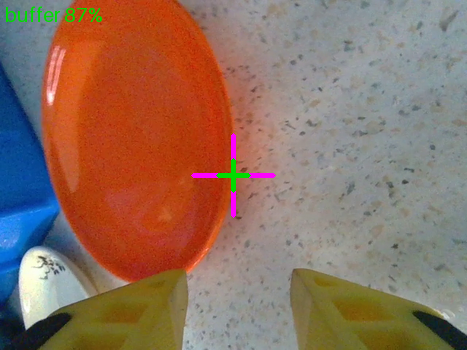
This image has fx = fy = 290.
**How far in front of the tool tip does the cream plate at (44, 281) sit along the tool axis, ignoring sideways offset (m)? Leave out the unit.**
0.12

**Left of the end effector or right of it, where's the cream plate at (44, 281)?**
left

